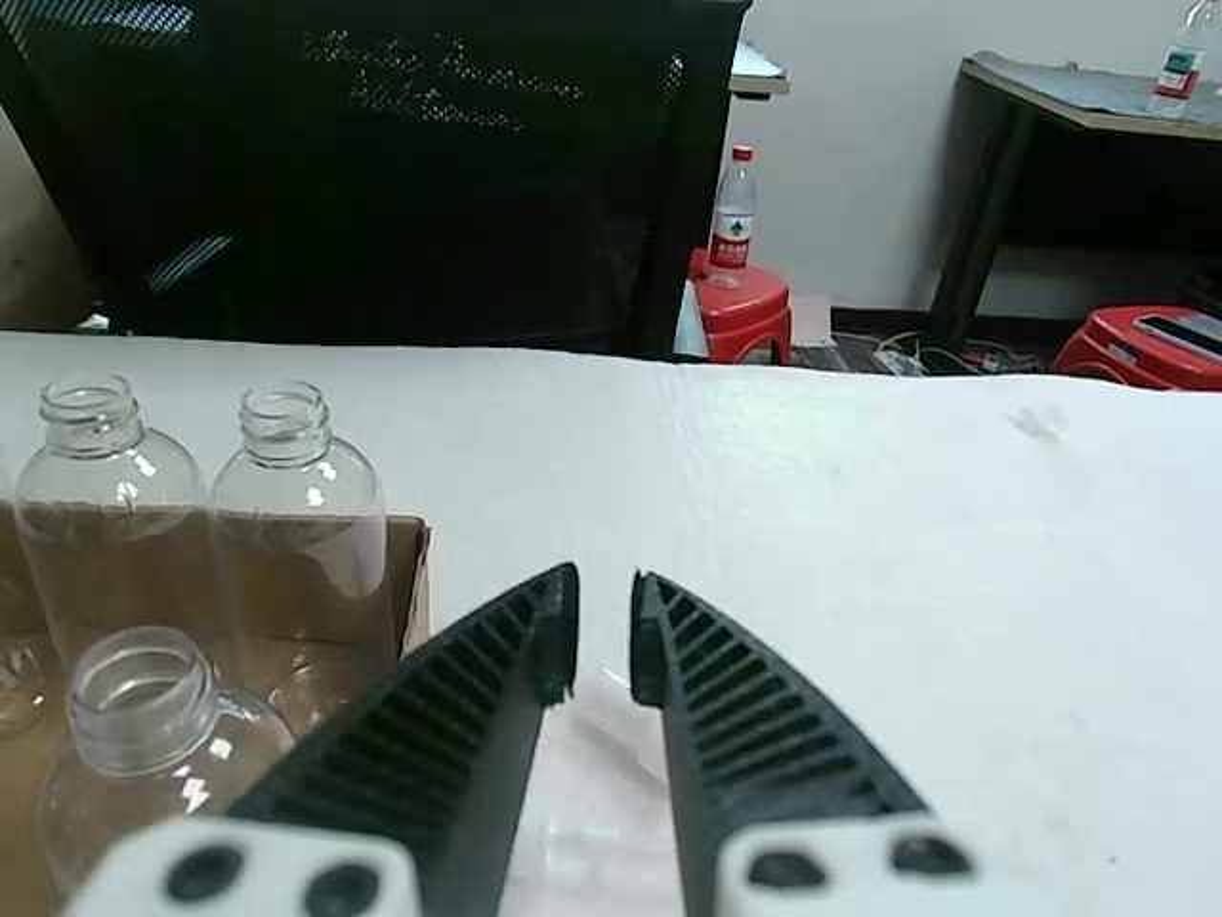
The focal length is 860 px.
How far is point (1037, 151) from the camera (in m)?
1.996
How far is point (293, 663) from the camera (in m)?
0.251
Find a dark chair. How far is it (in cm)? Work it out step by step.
Location: (382, 172)
Edges: (41, 178), (715, 178)
Span in pixels = 715 − 41 = 674 px
True span ≈ 45.7 cm
Distance from the camera = focal length × true span / span in pixels = 860 × 45.7 / 674 = 58.3 cm
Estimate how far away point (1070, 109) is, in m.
1.589
